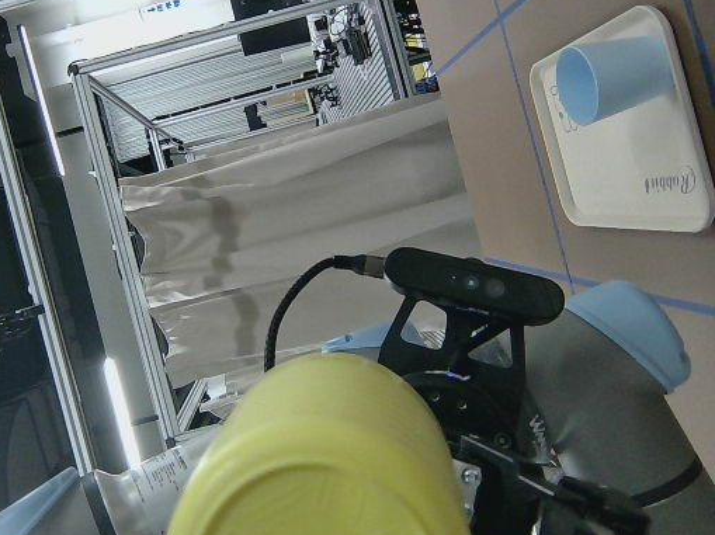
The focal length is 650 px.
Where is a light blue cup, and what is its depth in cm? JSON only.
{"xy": [604, 77], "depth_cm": 58.3}
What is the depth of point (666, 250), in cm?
69.2
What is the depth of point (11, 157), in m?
1.355
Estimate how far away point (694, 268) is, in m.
0.649
